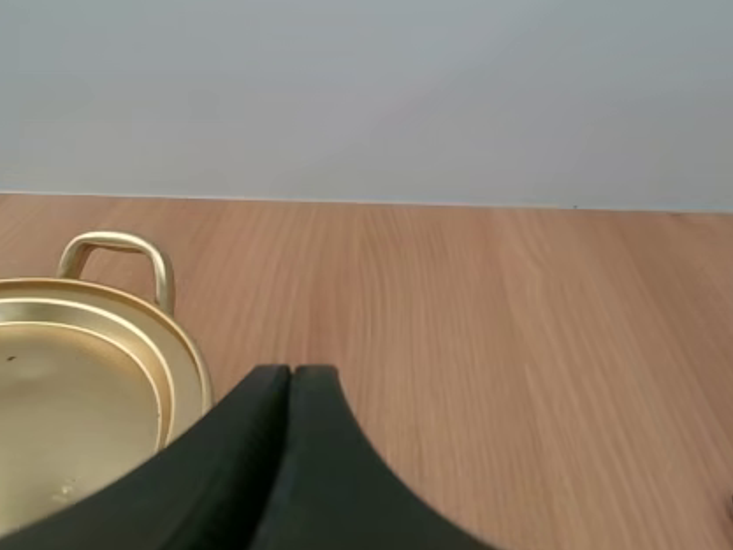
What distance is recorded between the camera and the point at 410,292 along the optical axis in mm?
406

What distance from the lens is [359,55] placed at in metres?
0.445

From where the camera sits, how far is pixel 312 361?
0.354 m

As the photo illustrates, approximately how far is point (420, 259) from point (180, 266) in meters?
0.151

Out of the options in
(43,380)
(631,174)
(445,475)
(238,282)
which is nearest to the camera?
(43,380)

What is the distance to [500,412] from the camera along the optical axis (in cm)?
32.5

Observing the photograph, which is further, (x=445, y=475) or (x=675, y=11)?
(x=675, y=11)

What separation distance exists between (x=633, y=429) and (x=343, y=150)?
0.885ft

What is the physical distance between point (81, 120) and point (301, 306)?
22.6 cm

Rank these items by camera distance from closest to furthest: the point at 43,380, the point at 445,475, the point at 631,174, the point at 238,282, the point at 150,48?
the point at 43,380
the point at 445,475
the point at 238,282
the point at 150,48
the point at 631,174

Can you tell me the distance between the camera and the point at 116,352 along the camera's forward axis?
25.1cm

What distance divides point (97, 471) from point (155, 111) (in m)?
0.329

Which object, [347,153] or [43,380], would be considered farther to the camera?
[347,153]

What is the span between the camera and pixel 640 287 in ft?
1.353

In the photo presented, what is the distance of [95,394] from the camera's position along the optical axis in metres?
0.230

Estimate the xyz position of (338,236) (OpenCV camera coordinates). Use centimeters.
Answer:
(-1.9, -2.6, 46.1)

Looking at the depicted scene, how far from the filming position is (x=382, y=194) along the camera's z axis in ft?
1.648

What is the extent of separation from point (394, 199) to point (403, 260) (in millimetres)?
82

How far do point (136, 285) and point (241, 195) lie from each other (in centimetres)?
12.5

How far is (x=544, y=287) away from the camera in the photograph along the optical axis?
1.352 feet

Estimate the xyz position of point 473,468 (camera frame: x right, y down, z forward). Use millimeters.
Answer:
(46, 82, 298)

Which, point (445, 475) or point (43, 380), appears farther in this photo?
point (445, 475)

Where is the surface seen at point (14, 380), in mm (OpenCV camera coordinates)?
(-117, 35, 229)
